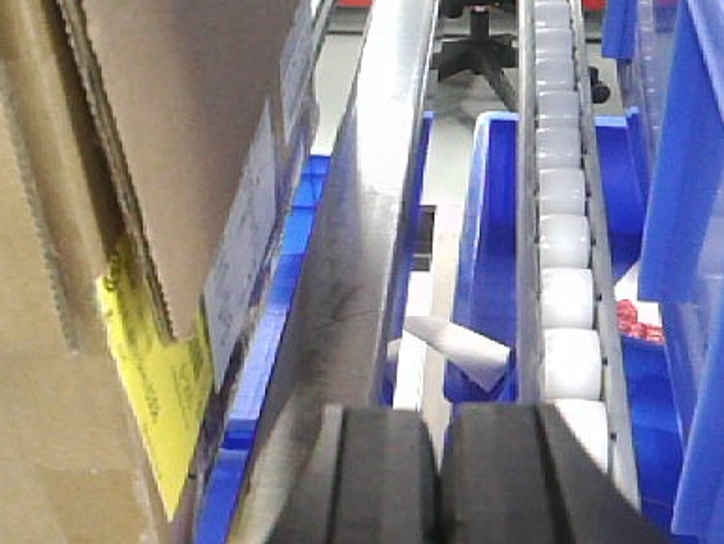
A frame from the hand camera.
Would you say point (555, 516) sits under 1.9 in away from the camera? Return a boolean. False
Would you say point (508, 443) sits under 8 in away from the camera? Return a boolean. True
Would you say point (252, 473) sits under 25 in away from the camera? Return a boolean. True
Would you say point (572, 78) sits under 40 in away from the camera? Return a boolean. True
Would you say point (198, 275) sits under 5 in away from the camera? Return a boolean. False
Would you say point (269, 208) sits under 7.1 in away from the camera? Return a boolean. False
